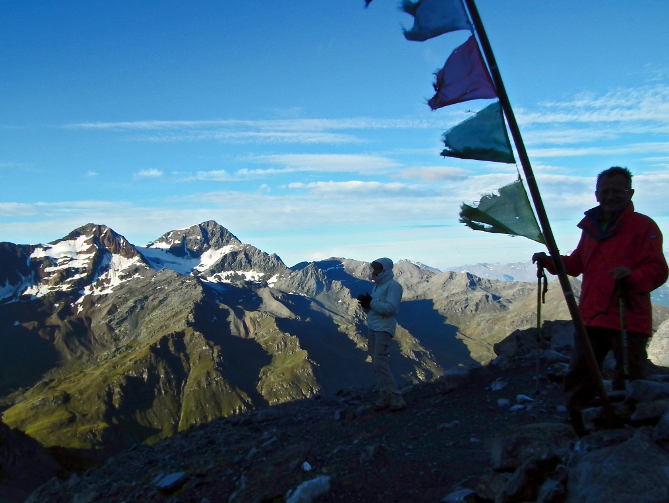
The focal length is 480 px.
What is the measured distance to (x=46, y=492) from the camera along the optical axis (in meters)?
14.3

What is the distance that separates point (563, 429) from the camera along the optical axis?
7.38 m

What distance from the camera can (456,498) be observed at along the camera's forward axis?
6.22 m

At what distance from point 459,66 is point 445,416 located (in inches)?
334

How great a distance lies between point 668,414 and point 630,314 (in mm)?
1401

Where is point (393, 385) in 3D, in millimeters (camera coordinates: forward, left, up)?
(13409, -1628, -3739)

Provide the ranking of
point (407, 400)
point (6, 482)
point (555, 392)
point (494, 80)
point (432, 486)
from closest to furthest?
point (494, 80)
point (432, 486)
point (555, 392)
point (407, 400)
point (6, 482)

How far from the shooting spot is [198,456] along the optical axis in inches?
539

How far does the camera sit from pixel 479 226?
6492 millimetres

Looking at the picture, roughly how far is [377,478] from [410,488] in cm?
77

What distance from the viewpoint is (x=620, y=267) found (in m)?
6.59

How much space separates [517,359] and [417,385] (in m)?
3.53

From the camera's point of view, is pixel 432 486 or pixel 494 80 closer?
pixel 494 80

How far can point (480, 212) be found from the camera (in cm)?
637

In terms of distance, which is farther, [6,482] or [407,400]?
[6,482]

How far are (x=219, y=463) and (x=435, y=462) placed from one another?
5.71 meters

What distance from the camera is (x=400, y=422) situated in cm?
1192

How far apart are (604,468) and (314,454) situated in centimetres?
589

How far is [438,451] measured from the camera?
30.3ft

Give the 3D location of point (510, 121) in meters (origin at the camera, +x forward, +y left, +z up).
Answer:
(6.27, -2.22, 1.64)

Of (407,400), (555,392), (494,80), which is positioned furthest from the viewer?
(407,400)

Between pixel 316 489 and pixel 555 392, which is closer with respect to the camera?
pixel 316 489

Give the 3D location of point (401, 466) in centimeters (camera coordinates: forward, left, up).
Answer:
(854, -118, -383)
